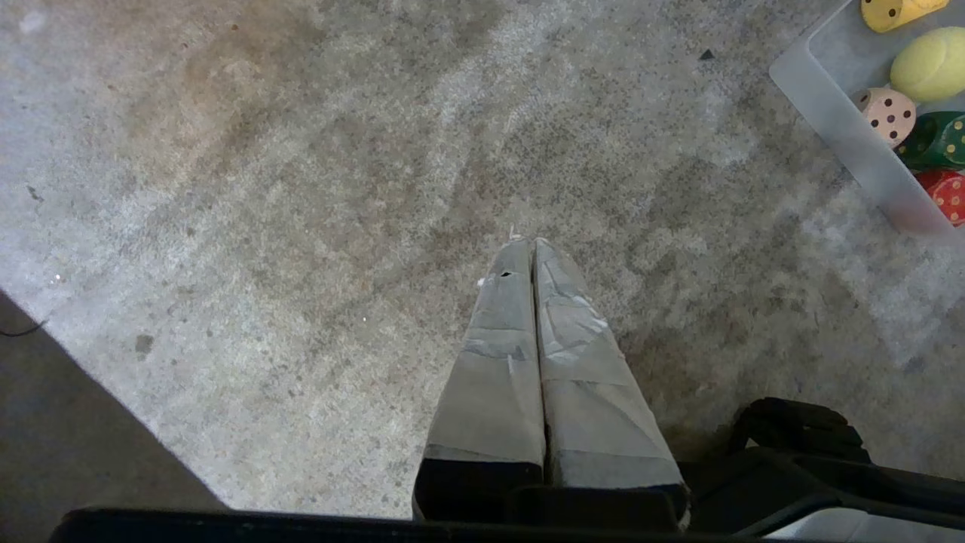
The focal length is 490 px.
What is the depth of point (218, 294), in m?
0.53
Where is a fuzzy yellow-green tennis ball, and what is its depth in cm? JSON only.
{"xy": [929, 62], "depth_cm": 45.2}
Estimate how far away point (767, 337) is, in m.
0.55
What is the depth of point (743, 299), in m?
0.54
